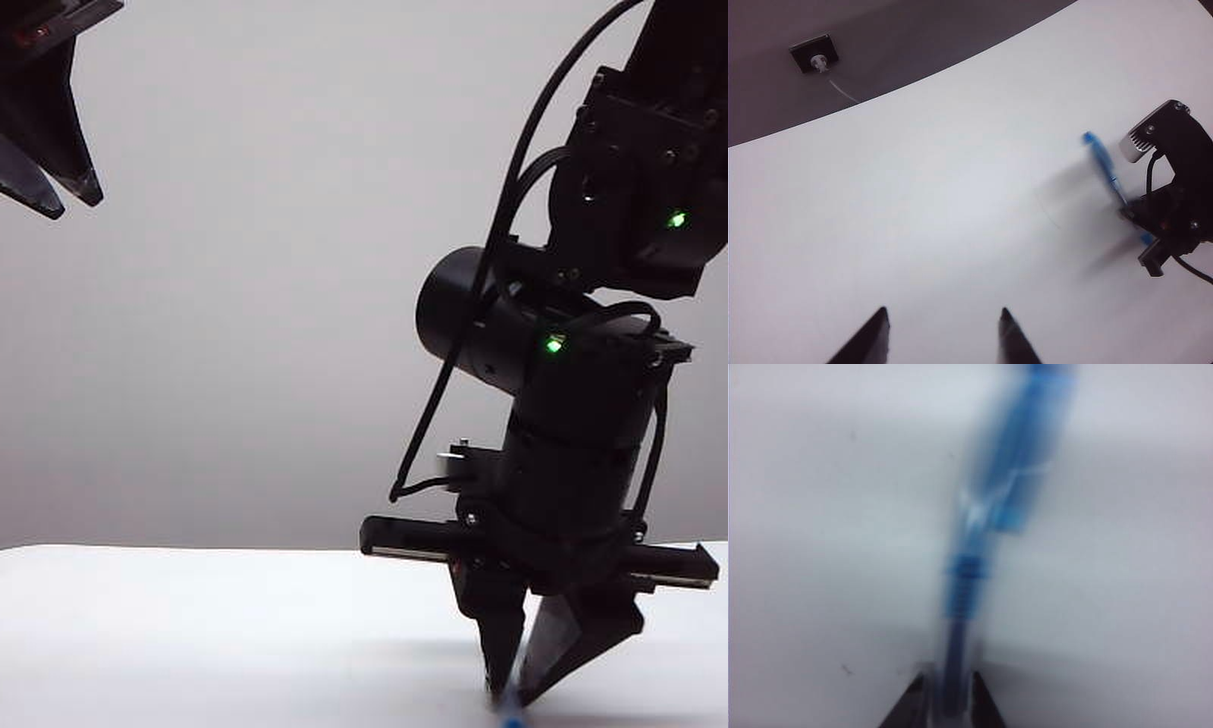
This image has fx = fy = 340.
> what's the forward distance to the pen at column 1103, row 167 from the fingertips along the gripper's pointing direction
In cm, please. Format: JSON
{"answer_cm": 30.5}
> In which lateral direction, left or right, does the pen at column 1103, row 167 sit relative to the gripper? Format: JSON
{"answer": "right"}
